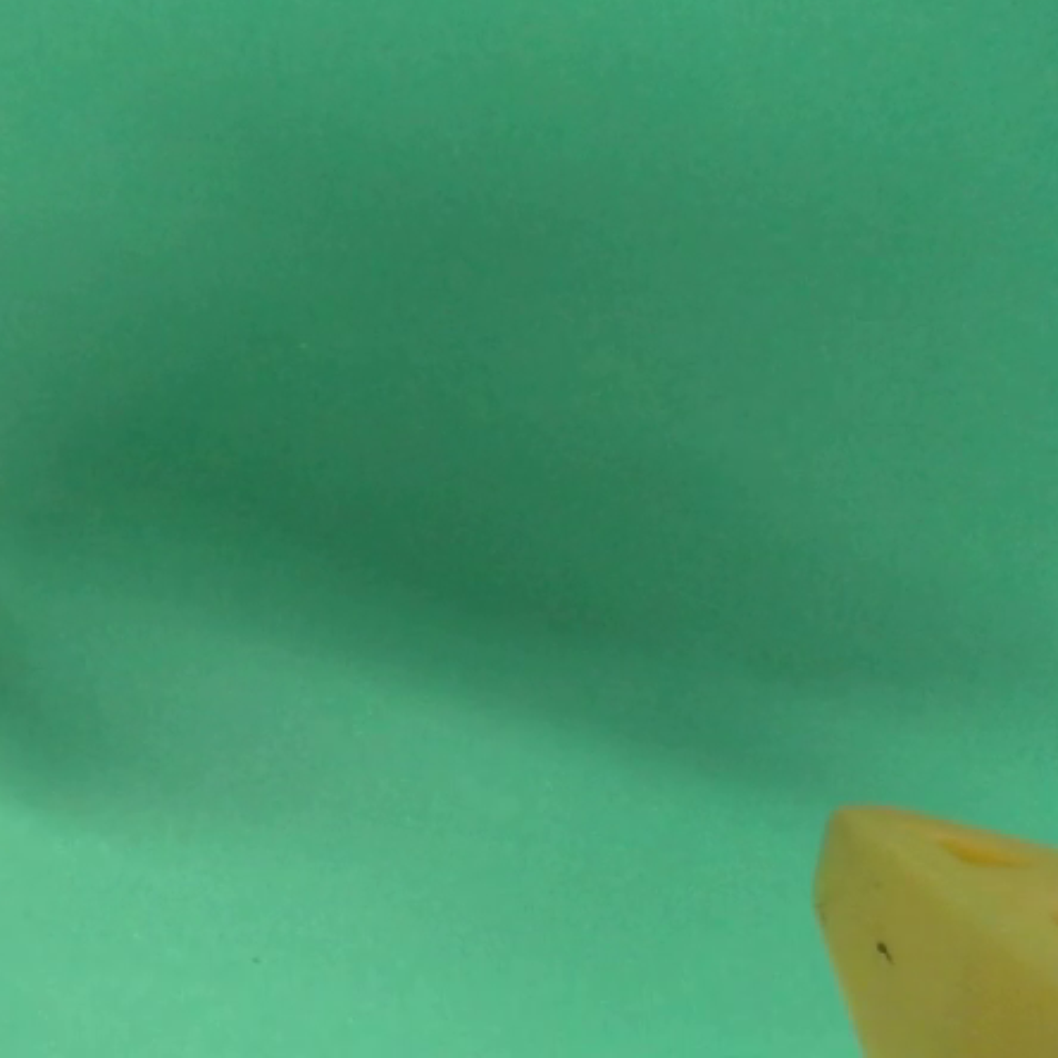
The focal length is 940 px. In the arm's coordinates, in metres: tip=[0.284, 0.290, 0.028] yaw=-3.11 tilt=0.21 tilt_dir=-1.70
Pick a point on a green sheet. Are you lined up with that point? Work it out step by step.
Green sheet: at (394, 432)
Spot straight below the gripper: (390, 749)
Gap right in the picture ≈ 0.000 m
Gap up in the picture ≈ 0.039 m
Picture right, in the arm's axes = (cos(yaw), sin(yaw)) = (cos(-3.11), sin(-3.11)) = (-1.000, -0.032)
Picture up, in the arm's axes = (-sin(yaw), cos(yaw)) = (0.032, -1.000)
Move = gap right * picture right + gap up * picture up = 0.000 * (-1.000, -0.032) + 0.039 * (0.032, -1.000) = (0.001, -0.039) m
New position = tip + move = (0.284, 0.290) + (0.001, -0.039) = (0.285, 0.251) m
Length of the move = sqrt(0.001^2 + (-0.039)^2) = 0.039 m
Lined up (within 0.02 m)? 0.039 >= 0.02, so no
